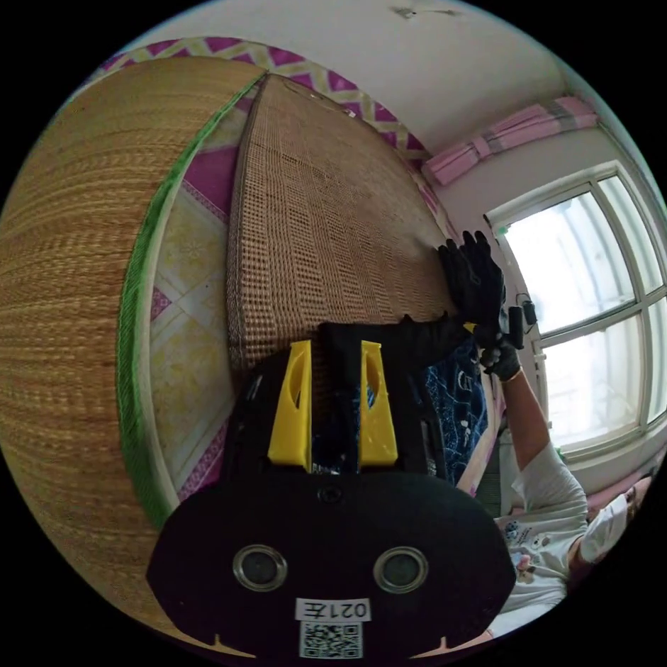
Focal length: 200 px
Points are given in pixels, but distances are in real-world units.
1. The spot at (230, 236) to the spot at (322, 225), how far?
approx. 13.6 centimetres
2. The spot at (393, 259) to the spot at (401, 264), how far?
approx. 3.1 centimetres
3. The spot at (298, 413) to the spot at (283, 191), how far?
approx. 27.1 centimetres
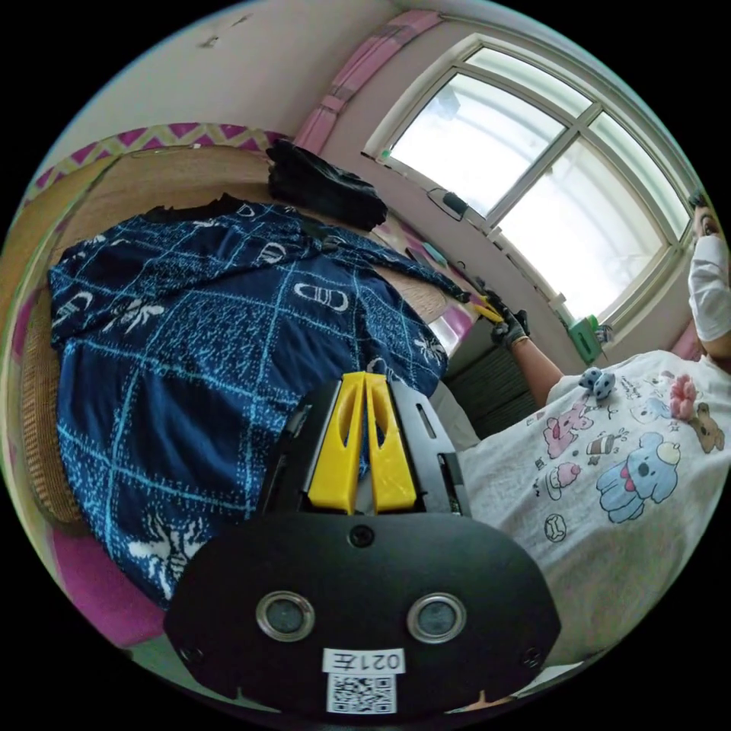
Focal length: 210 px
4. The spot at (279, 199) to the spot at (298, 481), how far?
approx. 70.1 centimetres
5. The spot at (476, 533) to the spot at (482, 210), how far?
approx. 157.2 centimetres
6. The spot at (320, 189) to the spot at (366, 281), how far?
approx. 36.4 centimetres
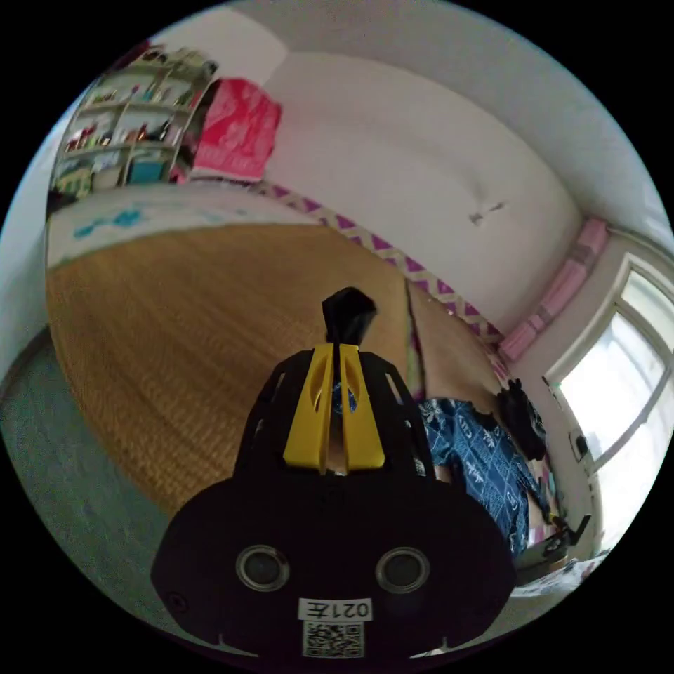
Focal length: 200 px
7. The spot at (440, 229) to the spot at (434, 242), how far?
approx. 13.2 centimetres
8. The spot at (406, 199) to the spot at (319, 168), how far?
approx. 85.6 centimetres
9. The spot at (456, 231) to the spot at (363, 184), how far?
approx. 94.4 centimetres
